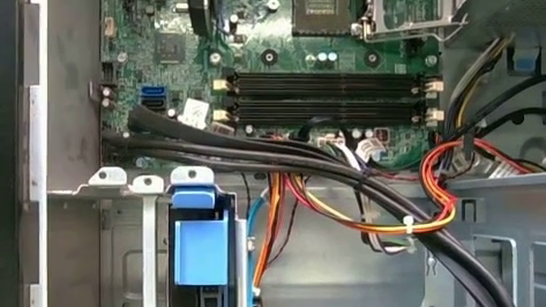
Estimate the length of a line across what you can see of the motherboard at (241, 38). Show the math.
Real size ≈ 24.5 cm
Edges: (101, 37), (438, 41)
Size in pixels = √((438 - 101)² + (41 - 37)²) = 337 px
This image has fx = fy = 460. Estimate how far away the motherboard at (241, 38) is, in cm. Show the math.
Distance from the camera = focal length × real size / size in pixels = 460 × 24.5 / 337 = 33.4 cm
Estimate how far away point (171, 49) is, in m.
0.327
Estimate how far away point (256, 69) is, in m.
0.330
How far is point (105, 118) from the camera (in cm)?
32.4
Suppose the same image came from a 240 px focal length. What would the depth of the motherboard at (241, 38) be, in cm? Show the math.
Distance from the camera = focal length × real size / size in pixels = 240 × 24.5 / 337 = 17.4 cm
